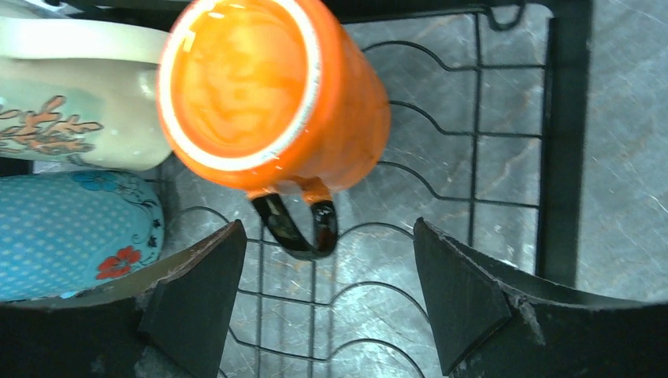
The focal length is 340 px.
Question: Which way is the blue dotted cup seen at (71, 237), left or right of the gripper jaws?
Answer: Left

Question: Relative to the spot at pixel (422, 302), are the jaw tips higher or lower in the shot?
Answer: Higher

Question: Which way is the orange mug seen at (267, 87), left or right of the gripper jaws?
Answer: Left

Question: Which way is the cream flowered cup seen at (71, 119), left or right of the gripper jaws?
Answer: Left

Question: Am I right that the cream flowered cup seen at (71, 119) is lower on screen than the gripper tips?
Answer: No

